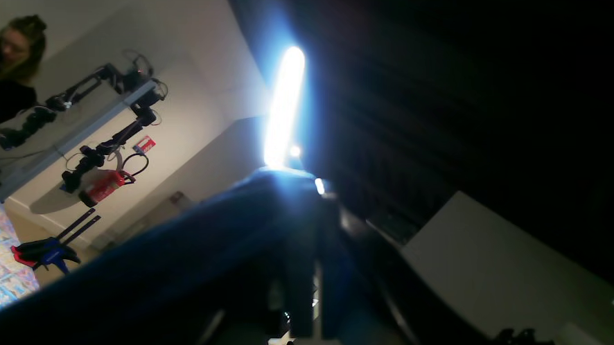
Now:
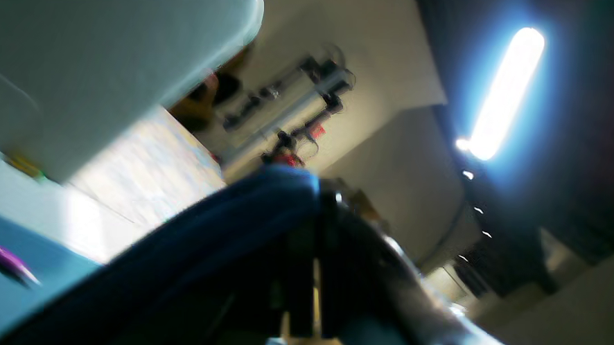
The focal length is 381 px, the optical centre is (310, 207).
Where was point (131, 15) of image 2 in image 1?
out of view
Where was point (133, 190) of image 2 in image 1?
out of view
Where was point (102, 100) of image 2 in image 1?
out of view
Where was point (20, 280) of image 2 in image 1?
out of view
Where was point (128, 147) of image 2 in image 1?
out of view
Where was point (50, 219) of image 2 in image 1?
out of view
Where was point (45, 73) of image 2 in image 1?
out of view
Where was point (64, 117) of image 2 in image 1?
out of view
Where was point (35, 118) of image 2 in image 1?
out of view
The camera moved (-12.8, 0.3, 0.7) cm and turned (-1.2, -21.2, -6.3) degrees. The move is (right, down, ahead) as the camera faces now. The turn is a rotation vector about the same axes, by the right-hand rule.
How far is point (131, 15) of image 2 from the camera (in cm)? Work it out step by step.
Same point in image 1: out of view, so can't triangulate
Depth by eye ≈ 52.4 cm
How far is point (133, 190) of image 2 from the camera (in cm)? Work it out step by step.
Same point in image 1: out of view, so can't triangulate
Depth by eye ≈ 81.4 cm
